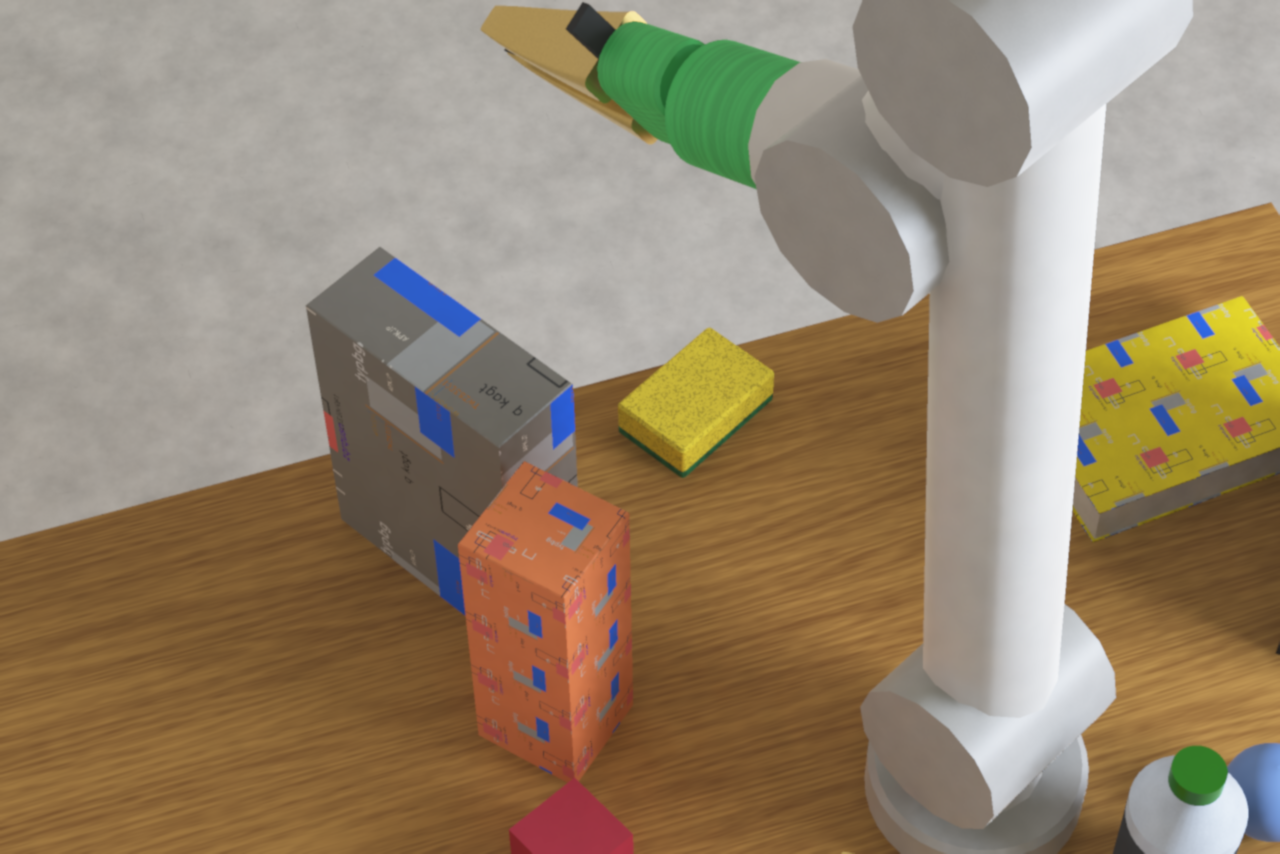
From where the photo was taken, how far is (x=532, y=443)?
4.959 feet

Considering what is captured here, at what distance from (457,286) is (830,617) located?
4.147 feet

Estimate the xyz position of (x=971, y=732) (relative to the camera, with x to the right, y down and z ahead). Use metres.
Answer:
(0.178, 0.164, 1.456)

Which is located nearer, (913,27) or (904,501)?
(913,27)

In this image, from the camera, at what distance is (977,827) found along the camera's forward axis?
58.96 inches

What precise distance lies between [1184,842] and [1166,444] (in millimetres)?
327

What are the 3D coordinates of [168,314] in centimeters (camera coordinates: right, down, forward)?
(-49.5, -11.8, 284.4)

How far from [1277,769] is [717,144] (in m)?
0.518

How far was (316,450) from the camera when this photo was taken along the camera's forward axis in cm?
273.5

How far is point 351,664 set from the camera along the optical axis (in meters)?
1.650

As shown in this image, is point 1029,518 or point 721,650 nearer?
point 1029,518

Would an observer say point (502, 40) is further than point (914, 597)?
No

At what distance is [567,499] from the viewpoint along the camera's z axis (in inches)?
58.09

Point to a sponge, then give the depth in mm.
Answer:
[695, 402], 1732 mm

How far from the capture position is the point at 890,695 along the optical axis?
148.0cm

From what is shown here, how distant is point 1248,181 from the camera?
115.91 inches

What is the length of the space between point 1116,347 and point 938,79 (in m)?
0.672

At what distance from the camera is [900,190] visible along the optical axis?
1.189m
